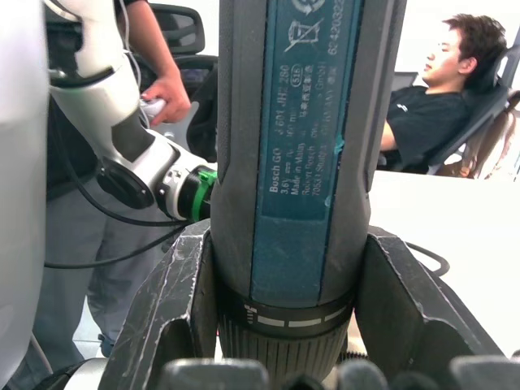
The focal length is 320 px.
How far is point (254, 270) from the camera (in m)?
0.07
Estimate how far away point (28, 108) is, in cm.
16.8
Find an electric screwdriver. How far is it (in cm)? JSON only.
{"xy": [304, 97], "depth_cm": 5.9}
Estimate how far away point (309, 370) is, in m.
0.08
